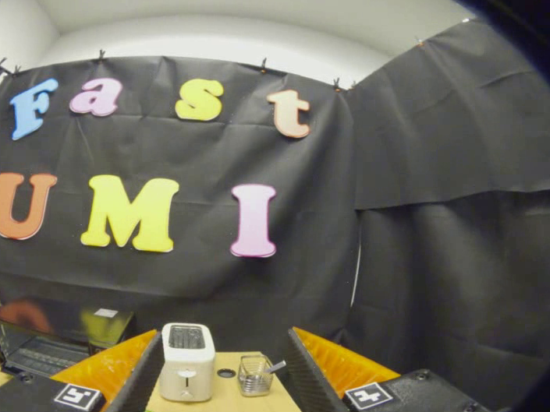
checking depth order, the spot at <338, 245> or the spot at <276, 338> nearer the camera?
That would be the spot at <276, 338>.

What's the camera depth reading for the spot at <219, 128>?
Close to 37.8 in.

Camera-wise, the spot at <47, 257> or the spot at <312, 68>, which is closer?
The nearer one is the spot at <47, 257>.

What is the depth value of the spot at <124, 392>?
Approximately 2.2 in.

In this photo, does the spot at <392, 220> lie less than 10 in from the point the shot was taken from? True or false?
false

